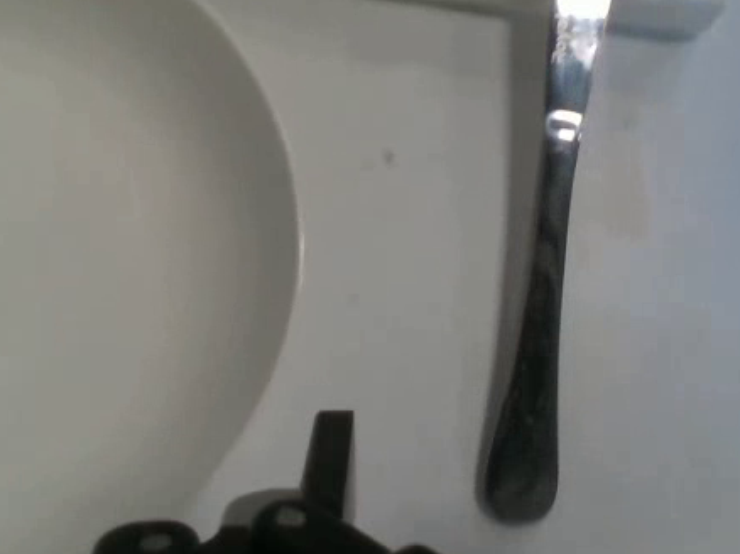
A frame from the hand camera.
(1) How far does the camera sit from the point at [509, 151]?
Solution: Around 0.311 m
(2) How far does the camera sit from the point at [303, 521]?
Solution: Around 0.128 m
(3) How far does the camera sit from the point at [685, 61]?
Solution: Around 0.323 m
